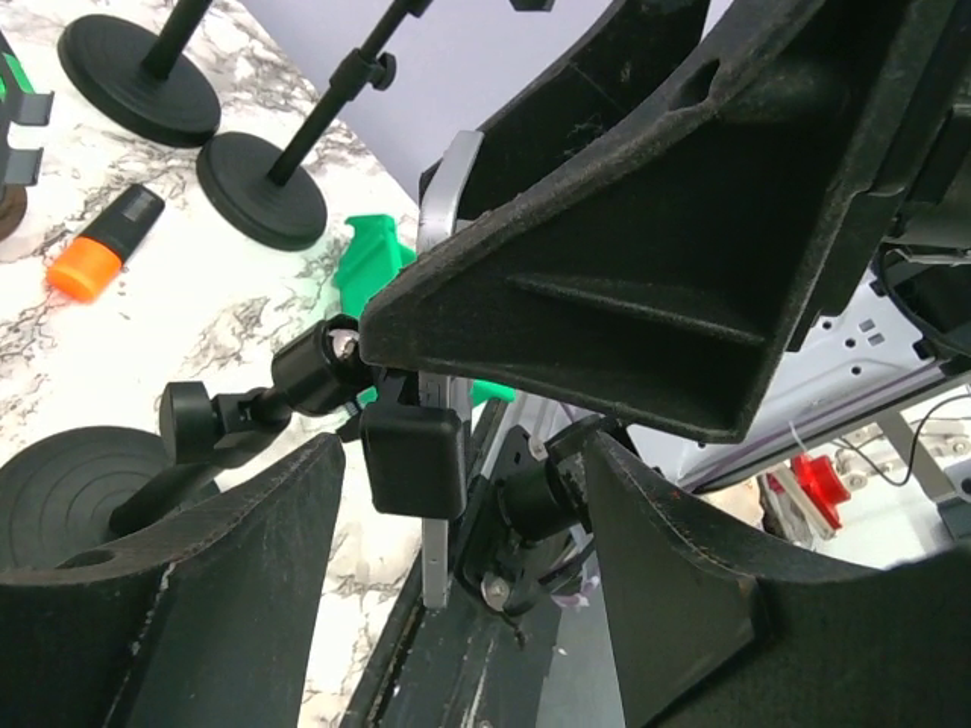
<question>What distance along the pointing axis separates the jaws from the orange-capped marker?
A. 9.3 centimetres
B. 4.9 centimetres
C. 32.8 centimetres
D. 17.4 centimetres</question>
<answer>D</answer>
<question>quick check: the orange-capped marker left or right of the tool tip
A. right
B. left</question>
<answer>B</answer>
